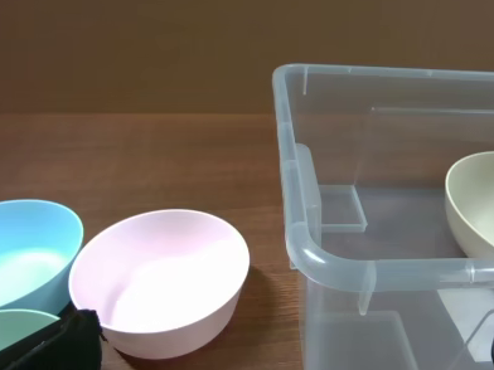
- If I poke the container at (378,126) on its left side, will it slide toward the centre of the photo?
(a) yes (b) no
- b
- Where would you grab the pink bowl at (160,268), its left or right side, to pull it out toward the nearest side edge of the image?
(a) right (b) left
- b
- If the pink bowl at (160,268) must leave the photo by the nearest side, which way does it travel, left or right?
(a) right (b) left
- b
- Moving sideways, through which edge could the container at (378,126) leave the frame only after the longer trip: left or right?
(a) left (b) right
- a
